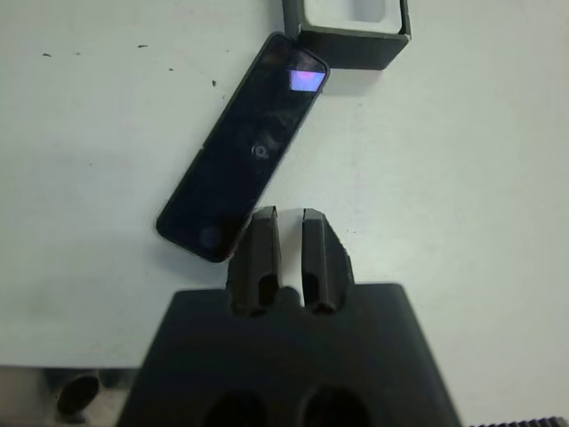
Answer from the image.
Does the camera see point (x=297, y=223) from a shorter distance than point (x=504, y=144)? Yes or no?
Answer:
Yes.
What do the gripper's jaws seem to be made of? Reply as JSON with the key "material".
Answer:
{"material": "black plastic"}
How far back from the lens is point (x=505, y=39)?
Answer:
Approximately 0.14 meters.
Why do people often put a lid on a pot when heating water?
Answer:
A lid traps heat, so the water boils sooner.
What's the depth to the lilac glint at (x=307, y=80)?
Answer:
Approximately 0.11 meters.
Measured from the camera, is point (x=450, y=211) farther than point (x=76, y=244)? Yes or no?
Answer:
Yes.
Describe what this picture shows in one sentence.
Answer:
A dark gripper with two jaws hovers over a white surface holding a black, phone-like slab and part of an open box with a white interior.
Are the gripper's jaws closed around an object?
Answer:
No, there is nothing held between the jaws.
